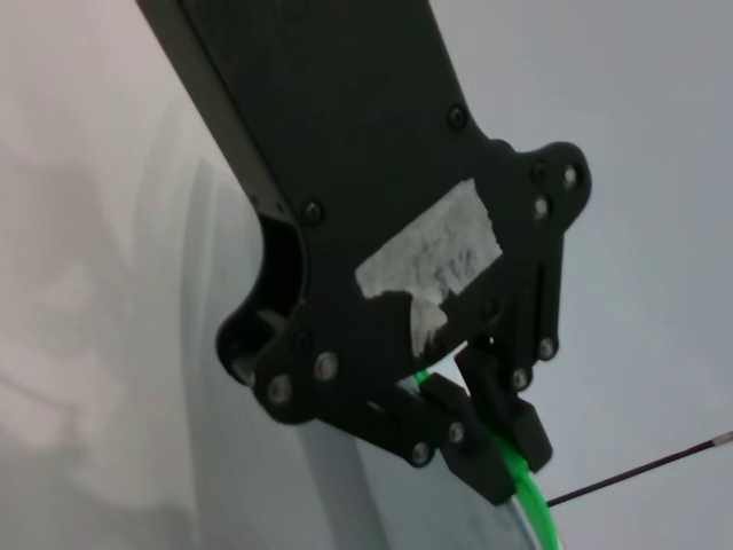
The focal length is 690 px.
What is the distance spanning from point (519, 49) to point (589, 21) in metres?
0.05

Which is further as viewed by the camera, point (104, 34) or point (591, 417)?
point (591, 417)

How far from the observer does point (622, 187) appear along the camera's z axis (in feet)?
1.43

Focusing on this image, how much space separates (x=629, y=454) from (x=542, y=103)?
0.761 ft

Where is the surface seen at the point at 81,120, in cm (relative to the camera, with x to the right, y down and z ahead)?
(-13.2, -7.1, 31.7)

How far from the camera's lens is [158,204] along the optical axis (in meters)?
0.33

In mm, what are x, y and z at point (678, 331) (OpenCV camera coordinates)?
(180, 33, 414)

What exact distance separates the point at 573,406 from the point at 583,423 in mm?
12

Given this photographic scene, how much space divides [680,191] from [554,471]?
0.19m

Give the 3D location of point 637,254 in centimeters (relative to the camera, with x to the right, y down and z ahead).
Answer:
(16.1, -1.3, 42.8)

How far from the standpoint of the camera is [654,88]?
16.72 inches

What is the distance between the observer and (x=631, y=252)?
0.43 m

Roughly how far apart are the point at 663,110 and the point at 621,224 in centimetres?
7.1

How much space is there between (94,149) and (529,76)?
289 mm

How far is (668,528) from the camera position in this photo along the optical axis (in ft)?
1.36

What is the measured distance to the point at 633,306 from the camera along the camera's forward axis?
0.43 metres

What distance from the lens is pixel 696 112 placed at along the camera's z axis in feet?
1.35

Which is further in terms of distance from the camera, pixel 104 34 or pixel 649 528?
pixel 649 528

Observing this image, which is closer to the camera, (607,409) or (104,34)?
(104,34)

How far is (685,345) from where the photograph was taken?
412 mm

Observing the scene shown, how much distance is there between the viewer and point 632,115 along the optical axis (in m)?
0.43
